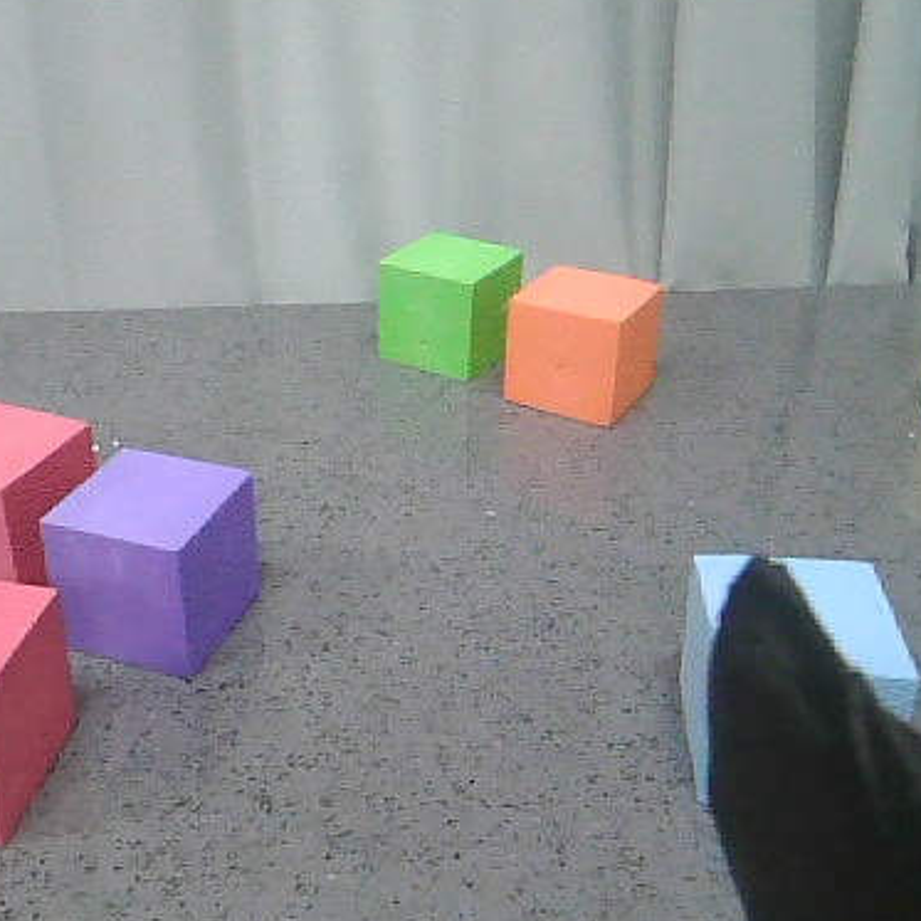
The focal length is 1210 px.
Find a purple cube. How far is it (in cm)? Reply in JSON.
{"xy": [154, 559], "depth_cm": 44.0}
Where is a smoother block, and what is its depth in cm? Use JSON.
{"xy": [445, 287], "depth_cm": 66.3}
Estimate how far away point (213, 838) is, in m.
0.396
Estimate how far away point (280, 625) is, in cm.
49.3
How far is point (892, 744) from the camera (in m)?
0.082
